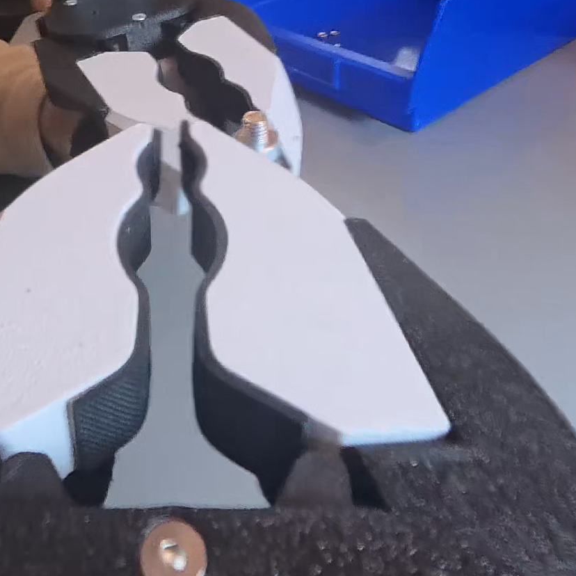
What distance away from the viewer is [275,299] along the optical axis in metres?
0.084

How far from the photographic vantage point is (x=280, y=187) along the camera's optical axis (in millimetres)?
104

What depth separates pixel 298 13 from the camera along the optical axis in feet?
1.699

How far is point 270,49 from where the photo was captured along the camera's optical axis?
20.2 centimetres

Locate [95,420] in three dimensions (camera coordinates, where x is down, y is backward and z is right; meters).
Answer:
(0.016, -0.071, -0.024)

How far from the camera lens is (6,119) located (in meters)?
0.319

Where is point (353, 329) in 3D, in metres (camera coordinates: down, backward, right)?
(0.004, -0.082, 0.008)

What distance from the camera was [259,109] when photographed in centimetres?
17.6

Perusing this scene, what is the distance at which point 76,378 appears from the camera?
6.9 centimetres

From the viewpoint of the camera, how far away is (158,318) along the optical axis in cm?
29.5

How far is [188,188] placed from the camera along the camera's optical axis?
4.68 inches

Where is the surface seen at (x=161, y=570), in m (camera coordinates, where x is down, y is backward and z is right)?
(0.025, -0.057, -0.012)
